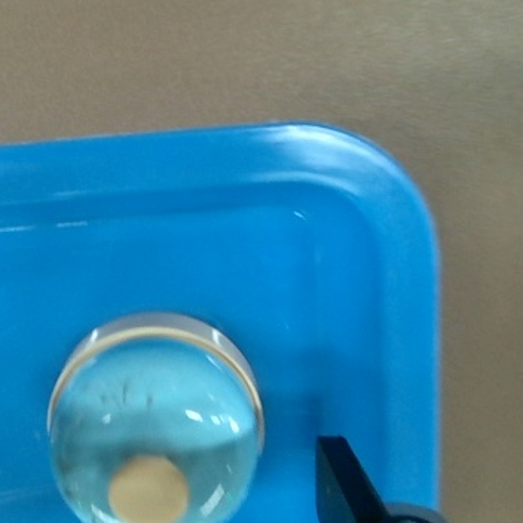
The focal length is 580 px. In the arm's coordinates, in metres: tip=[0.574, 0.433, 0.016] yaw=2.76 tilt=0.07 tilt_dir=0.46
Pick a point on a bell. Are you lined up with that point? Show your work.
Bell: pixel (156, 428)
Going straight down, the gripper lands at: (146, 449)
Offset right in the image: about 0.005 m
Offset up in the image: about 0.015 m
Image right, in the arm's axes = (cos(yaw), sin(yaw)) = (cos(2.76), sin(2.76)) = (-0.928, 0.372)
Image up, in the arm's axes = (-sin(yaw), cos(yaw)) = (-0.372, -0.928)
Move = offset right * image right + offset up * image up = 0.005 * (-0.928, 0.372) + 0.015 * (-0.372, -0.928) = (-0.010, -0.012) m
Target = tip + move = (0.574, 0.433) + (-0.010, -0.012) = (0.564, 0.421) m
Distance to move = sqrt((-0.010)^2 + (-0.012)^2) = 0.016 m
Lined up (within 0.02 m)? 0.016 < 0.02, so yes
